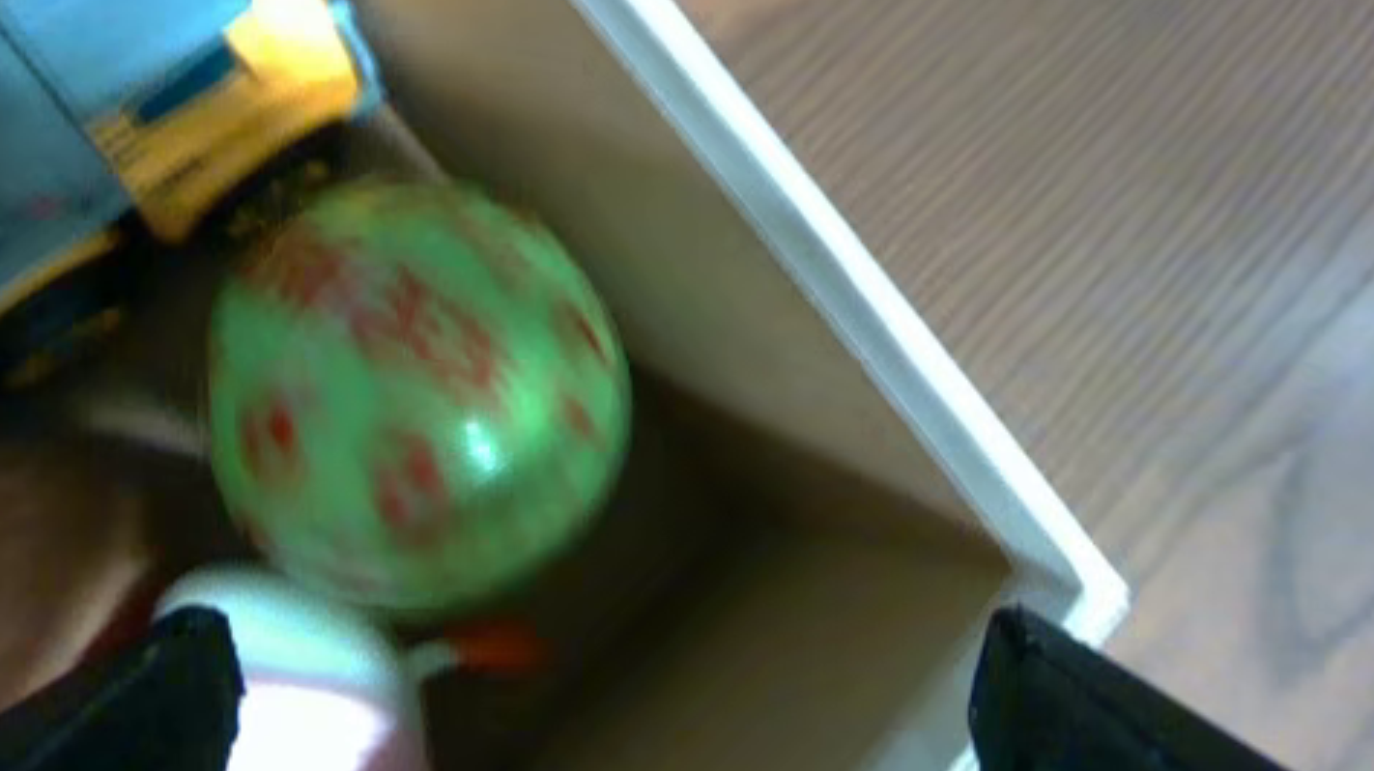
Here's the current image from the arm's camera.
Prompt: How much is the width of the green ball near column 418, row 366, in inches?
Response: 2.3in.

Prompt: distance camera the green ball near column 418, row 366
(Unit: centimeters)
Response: 12.3cm.

